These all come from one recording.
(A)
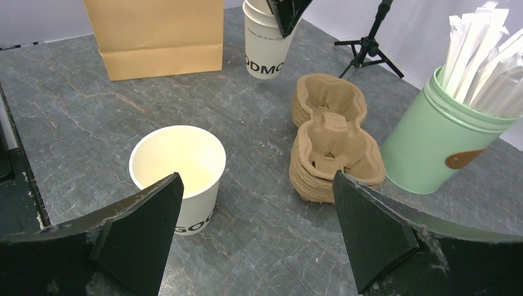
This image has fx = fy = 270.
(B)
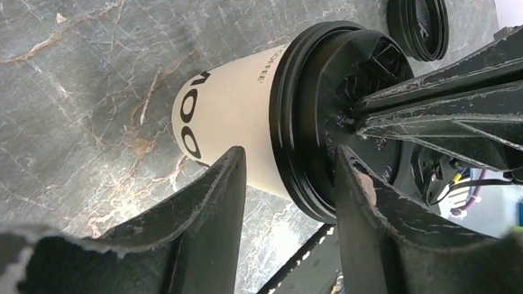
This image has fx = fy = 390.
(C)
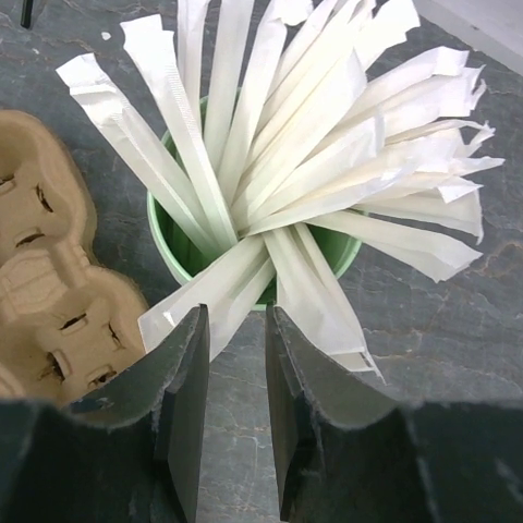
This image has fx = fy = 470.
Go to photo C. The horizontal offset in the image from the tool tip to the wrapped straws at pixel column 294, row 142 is 2.2 cm right.
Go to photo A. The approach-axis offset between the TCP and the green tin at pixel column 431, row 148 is 13.7 cm.
